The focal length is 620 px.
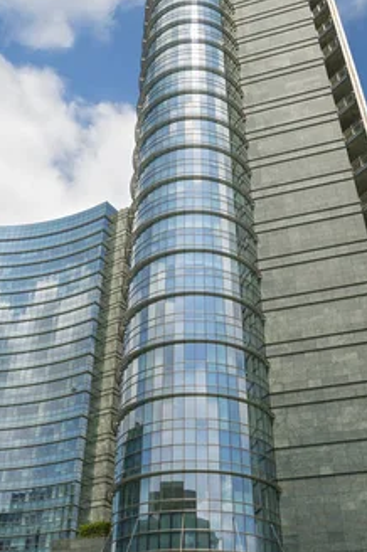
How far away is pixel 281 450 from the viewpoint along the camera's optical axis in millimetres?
45848

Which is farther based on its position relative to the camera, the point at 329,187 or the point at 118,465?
the point at 329,187

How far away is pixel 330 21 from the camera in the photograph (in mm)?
67001

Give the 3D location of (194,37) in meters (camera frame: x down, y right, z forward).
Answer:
(-26.14, 1.20, 66.02)

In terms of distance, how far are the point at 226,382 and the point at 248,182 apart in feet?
73.1

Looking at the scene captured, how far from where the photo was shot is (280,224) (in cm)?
5629

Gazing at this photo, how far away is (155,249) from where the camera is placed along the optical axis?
52983mm

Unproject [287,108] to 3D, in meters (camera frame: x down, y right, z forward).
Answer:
(-17.28, 10.65, 62.68)

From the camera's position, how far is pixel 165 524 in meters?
39.9

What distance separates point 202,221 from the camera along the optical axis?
53668 millimetres

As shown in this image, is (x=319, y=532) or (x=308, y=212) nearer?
(x=319, y=532)

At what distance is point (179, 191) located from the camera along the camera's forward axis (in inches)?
2181

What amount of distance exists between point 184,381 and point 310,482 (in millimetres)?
11042

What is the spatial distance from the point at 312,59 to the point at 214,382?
125ft

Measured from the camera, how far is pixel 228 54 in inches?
2644

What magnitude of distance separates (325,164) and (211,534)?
34.2m

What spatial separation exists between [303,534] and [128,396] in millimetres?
15482

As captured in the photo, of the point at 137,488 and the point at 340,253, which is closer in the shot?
the point at 137,488

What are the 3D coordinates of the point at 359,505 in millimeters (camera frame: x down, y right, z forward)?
(14983, 11515, 41827)

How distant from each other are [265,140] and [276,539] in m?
36.8

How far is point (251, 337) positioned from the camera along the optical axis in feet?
163
